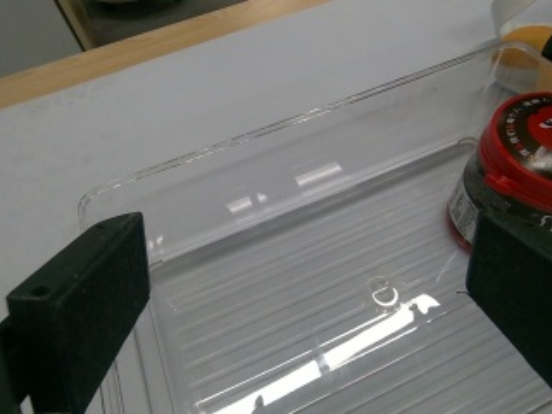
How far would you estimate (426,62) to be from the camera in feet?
1.104

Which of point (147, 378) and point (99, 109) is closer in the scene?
point (147, 378)

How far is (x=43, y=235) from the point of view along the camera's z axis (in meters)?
0.261

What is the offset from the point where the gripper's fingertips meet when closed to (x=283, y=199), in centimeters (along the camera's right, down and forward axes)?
(-0.2, -1.3, 14.8)

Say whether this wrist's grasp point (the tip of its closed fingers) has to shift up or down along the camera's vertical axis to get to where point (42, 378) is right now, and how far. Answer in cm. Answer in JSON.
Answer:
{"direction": "down", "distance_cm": 2.2}

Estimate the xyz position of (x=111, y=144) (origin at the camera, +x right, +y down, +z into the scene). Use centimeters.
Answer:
(-13.8, -5.3, 31.0)

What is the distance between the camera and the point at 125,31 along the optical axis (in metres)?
1.609

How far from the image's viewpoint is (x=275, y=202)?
26.1 cm

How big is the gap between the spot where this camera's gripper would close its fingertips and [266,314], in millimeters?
115

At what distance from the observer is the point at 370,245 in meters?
0.235

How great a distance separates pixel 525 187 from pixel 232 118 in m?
0.220

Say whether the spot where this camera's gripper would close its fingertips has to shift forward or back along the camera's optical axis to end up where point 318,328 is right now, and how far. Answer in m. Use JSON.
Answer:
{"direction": "forward", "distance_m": 0.094}

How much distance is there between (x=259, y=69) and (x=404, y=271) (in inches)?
9.06

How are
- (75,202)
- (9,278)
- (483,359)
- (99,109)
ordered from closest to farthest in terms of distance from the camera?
(483,359) < (9,278) < (75,202) < (99,109)

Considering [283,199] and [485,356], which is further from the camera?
[283,199]

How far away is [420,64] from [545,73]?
0.421 ft

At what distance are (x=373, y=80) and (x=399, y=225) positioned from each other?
0.493 feet

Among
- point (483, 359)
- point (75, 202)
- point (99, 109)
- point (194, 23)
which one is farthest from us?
point (194, 23)

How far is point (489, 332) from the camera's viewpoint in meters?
0.199

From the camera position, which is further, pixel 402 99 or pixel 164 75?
pixel 164 75

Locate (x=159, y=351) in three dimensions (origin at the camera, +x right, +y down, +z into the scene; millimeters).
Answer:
(-65, 80, 207)

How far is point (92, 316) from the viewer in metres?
0.070

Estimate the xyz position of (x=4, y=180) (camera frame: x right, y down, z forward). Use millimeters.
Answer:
(-219, -22, 296)

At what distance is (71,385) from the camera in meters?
0.064

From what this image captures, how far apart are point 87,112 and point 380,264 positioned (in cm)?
28.5

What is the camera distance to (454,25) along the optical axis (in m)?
0.367

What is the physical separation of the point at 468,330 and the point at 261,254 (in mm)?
123
